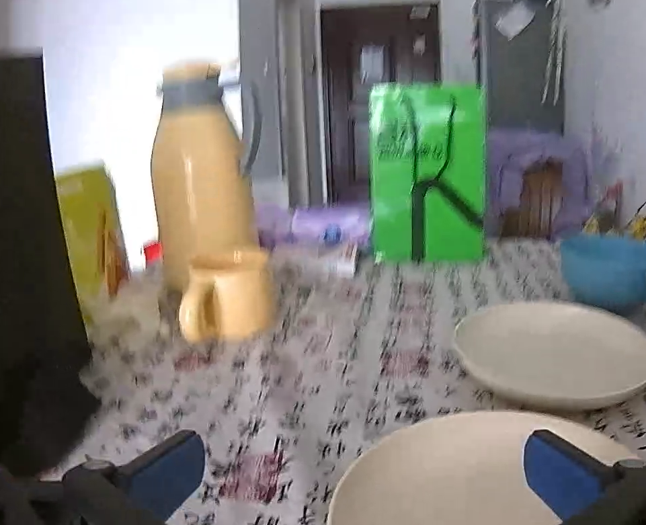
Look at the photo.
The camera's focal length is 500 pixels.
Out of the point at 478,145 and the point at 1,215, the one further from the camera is the point at 478,145.
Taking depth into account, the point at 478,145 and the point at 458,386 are 0.424m apart.
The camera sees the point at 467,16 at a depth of 4.385m.
